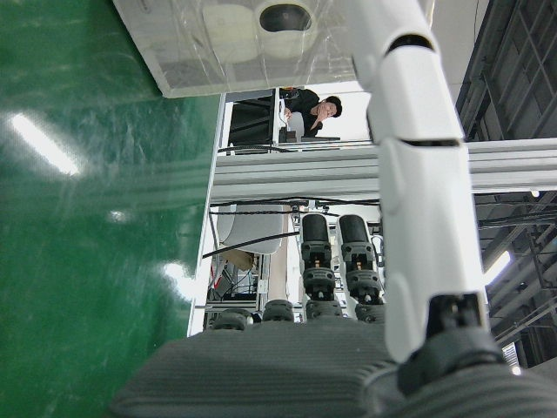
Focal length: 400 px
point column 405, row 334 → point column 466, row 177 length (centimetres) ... 4
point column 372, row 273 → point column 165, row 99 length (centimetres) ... 17
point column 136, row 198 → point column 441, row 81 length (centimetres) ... 16
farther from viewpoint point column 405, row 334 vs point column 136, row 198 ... point column 136, row 198
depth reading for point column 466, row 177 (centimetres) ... 9
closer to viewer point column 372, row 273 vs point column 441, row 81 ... point column 441, row 81
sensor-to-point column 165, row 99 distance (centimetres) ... 26
